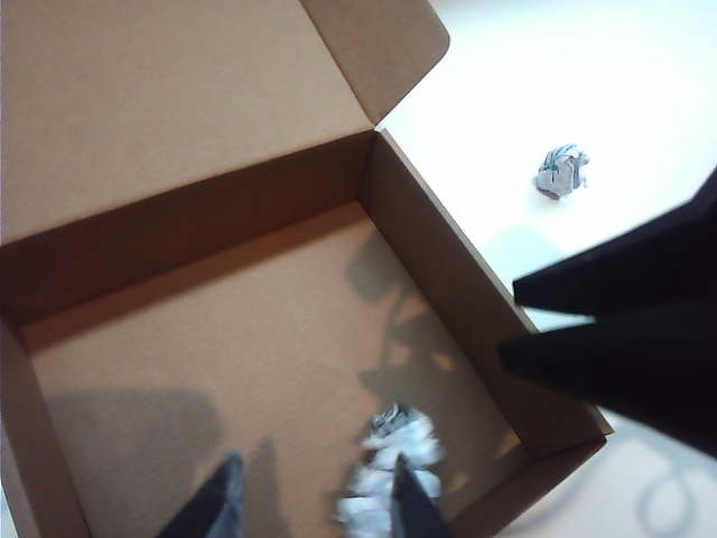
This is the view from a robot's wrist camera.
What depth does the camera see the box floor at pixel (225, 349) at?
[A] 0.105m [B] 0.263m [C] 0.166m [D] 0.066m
B
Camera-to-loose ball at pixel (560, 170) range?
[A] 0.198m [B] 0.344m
B
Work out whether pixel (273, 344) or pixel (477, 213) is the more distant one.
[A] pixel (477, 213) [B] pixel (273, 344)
A
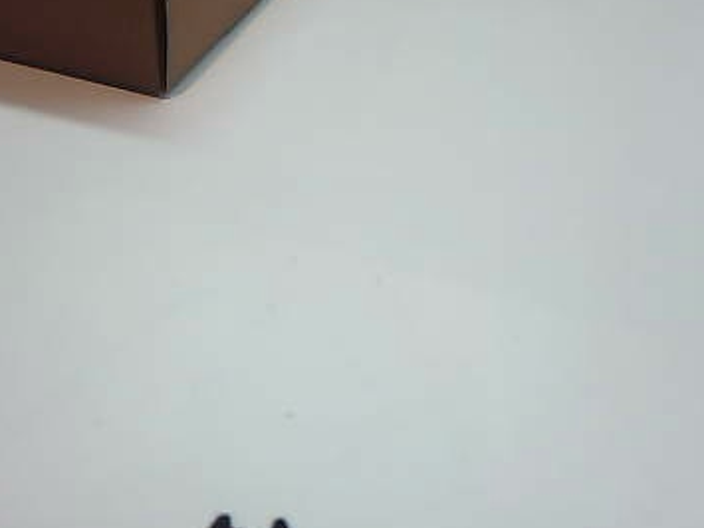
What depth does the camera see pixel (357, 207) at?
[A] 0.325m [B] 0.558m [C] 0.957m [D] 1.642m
A
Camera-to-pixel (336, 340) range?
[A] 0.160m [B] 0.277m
B
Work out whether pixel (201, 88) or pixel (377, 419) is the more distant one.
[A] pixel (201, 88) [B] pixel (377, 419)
A
